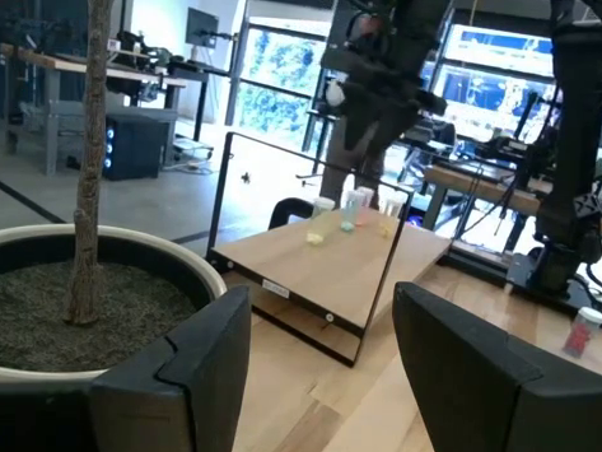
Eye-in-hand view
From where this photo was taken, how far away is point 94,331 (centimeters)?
Point 94,331 sits about 18.4cm away.
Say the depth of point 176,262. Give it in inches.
Around 9.4in.
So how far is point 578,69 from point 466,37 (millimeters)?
approx 3620mm
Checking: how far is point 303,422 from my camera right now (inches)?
12.8in from the camera.
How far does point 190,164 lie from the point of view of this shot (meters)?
The depth is 3.803m.
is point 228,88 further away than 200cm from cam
yes
